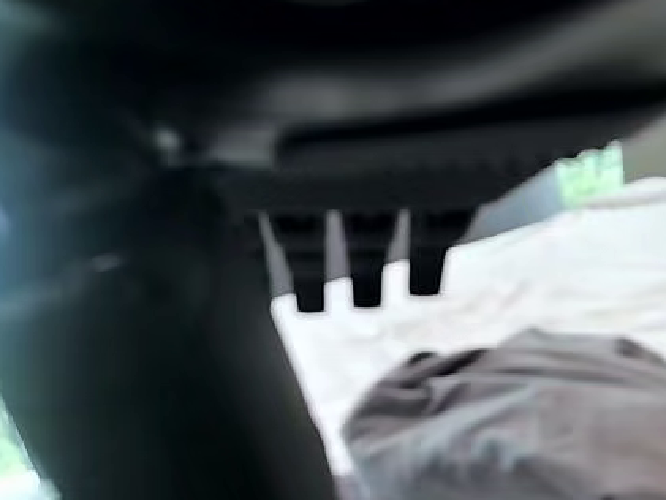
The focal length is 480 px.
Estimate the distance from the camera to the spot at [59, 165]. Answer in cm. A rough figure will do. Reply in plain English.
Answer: The camera is 6 cm from the spot at [59, 165].
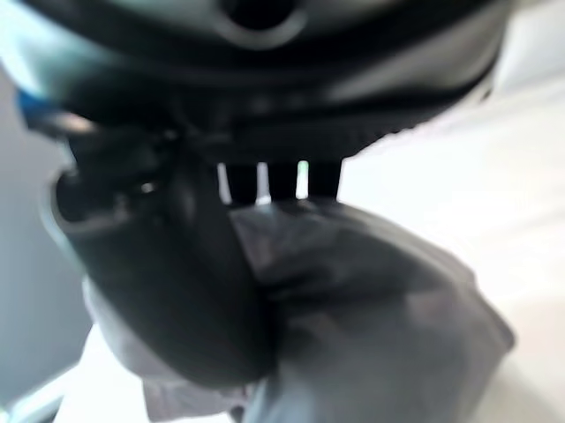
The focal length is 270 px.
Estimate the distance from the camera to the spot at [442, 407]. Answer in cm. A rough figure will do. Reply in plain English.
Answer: The camera is 10 cm from the spot at [442, 407].
